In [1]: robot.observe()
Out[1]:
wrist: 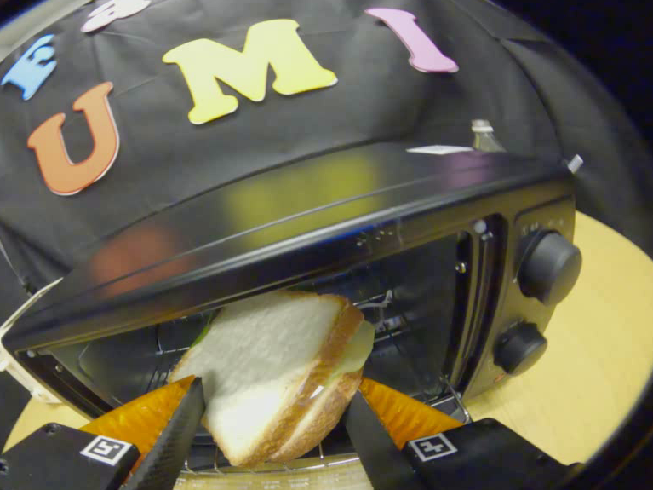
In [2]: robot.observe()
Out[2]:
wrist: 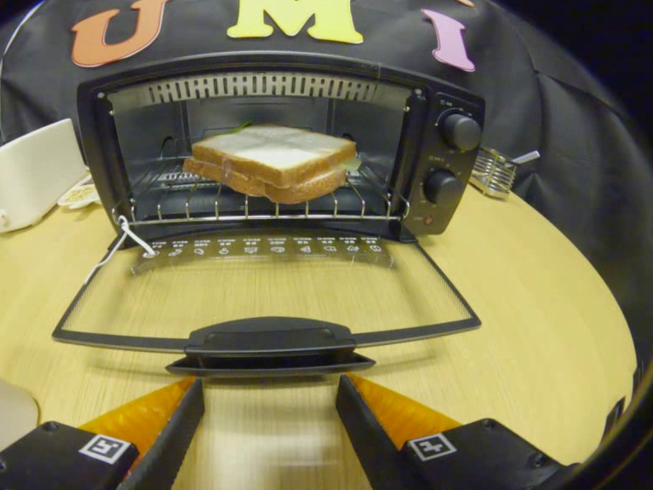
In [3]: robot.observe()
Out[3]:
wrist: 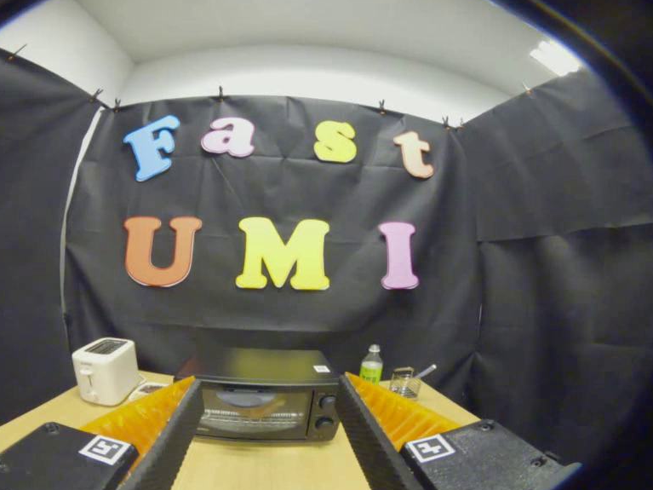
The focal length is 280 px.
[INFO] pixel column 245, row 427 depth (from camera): 16.0 inches.
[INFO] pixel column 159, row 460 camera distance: 2.0 inches.
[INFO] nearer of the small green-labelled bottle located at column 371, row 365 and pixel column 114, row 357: Pixel column 114, row 357.
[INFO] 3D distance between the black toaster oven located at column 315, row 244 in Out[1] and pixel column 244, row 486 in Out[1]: 8.4 inches.
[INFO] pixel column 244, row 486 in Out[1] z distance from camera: 4.8 inches.
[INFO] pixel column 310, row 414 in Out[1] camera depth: 4.0 inches.
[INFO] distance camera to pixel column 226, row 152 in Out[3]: 42.2 inches.
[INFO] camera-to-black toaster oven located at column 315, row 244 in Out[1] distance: 3.1 inches.
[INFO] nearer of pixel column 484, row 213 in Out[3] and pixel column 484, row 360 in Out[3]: Pixel column 484, row 360 in Out[3].
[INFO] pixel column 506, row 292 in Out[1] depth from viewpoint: 4.1 inches.
